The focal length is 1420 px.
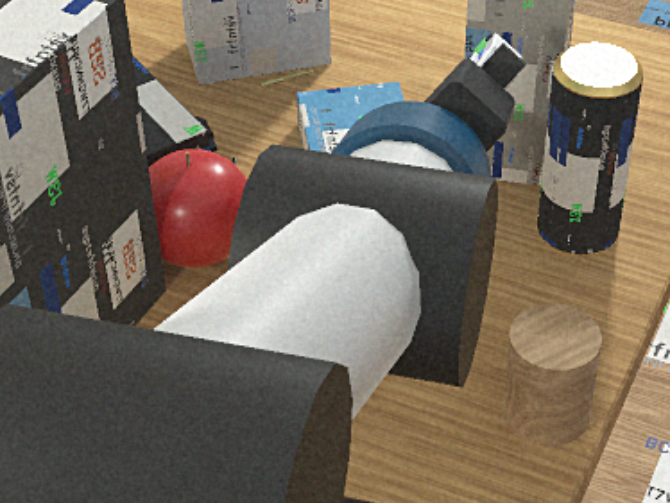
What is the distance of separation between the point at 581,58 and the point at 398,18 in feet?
0.97

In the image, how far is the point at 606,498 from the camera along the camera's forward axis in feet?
5.25

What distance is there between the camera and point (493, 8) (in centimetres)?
87.4

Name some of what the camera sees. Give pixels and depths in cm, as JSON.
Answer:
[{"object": "can", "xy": [588, 147], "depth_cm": 84.5}, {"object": "cylinder", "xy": [550, 373], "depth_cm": 75.7}]

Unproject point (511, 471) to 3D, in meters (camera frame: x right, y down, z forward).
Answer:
(0.098, 0.122, 0.786)

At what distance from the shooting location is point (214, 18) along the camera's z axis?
1.02 metres

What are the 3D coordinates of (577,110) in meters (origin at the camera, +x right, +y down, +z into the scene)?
(0.142, -0.083, 0.830)

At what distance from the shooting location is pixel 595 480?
1617mm

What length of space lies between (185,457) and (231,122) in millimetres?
708

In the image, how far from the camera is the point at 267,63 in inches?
41.48

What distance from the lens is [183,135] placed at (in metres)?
0.94

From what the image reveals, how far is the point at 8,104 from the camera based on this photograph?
0.69 m

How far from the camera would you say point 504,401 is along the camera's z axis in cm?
80.8
